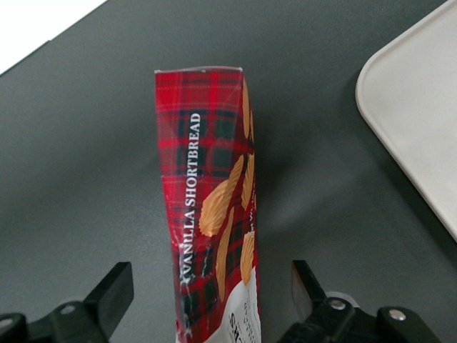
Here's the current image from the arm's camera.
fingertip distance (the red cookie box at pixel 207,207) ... 6.1 cm
